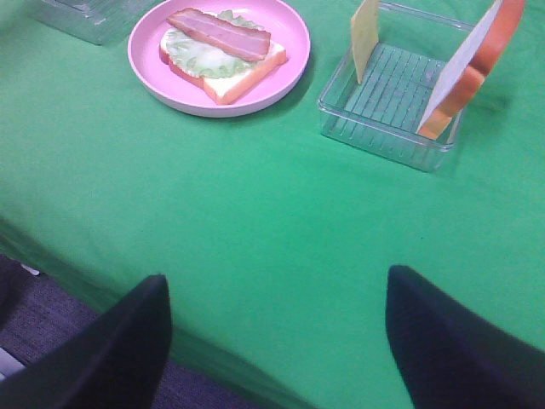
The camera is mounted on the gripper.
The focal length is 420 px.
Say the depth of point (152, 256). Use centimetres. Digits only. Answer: 37.3
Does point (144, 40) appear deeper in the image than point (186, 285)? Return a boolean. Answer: True
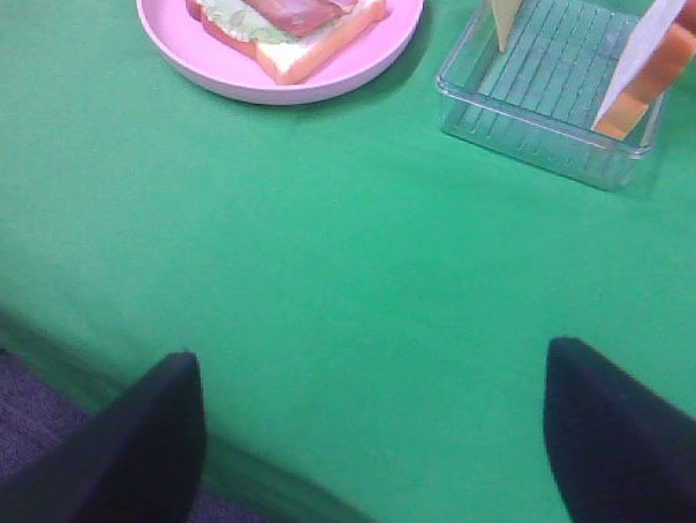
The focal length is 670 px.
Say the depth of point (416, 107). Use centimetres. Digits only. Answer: 45.7
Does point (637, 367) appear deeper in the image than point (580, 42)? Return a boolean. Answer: False
